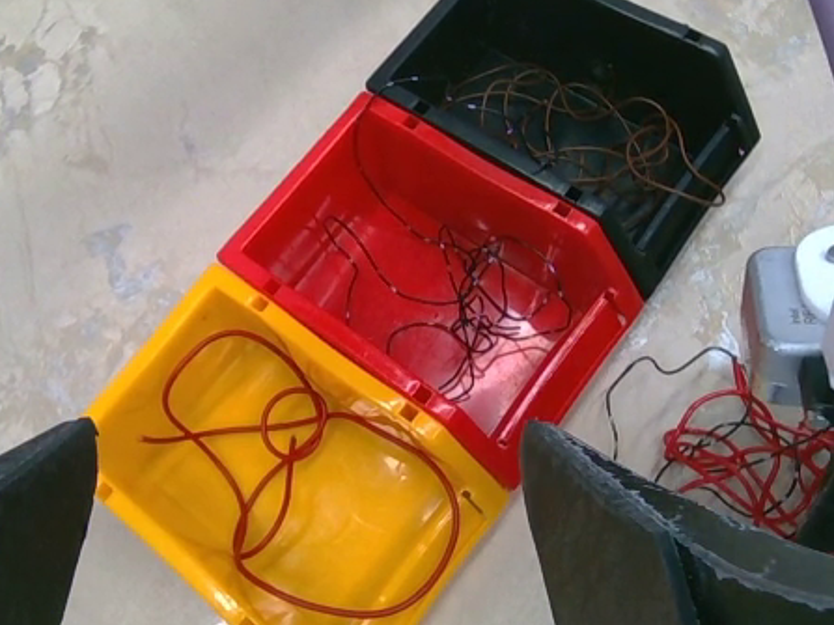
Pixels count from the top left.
How broad is the red tray at x=385, y=189, in centimeters? Tell me briefly. Answer: About 11.8 cm, judging by the image.
Find the distance between the black bin at x=592, y=69 and the red tray at x=385, y=189. Measure in centimeters. Tell me briefly. Answer: 13.9 cm or so.
how far away is the yellow bin at x=361, y=540 from the camera in this shot
Measure in centimeters. Tell me briefly. Answer: Approximately 37.6 cm.
How far does the red tray at x=385, y=189 extend at its longest, in centimeters? Tell me briefly. Answer: 17.9 cm.
